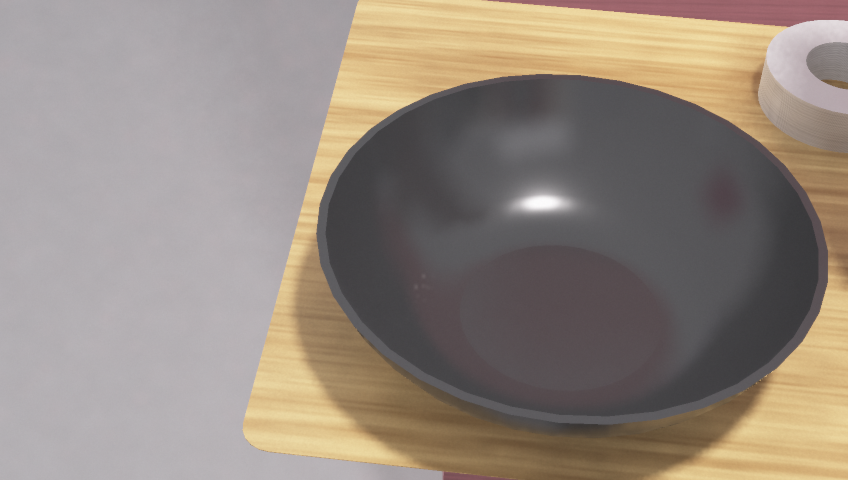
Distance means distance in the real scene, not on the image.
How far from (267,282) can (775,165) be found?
1261mm

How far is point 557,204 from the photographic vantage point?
0.540m

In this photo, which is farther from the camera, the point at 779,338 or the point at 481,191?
the point at 481,191

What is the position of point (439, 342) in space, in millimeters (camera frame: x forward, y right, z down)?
(495, 5, 34)

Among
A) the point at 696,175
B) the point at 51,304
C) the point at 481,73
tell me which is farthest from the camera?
the point at 51,304

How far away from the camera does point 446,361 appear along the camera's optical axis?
48.7cm

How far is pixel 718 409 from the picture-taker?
18.99 inches

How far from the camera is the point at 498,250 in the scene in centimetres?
52.9

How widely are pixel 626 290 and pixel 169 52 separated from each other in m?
1.615

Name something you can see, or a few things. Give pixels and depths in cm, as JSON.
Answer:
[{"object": "bowl", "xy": [571, 253], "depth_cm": 52.9}]

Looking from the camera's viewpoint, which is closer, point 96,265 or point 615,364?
point 615,364

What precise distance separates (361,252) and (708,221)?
124mm

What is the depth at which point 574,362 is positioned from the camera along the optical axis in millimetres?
491

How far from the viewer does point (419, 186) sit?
1.724ft

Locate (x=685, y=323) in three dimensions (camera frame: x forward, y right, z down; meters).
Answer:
(0.504, 0.089, 0.028)

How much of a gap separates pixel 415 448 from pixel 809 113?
21.9 cm

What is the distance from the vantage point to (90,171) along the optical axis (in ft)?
6.111

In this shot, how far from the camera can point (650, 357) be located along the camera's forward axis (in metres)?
0.493
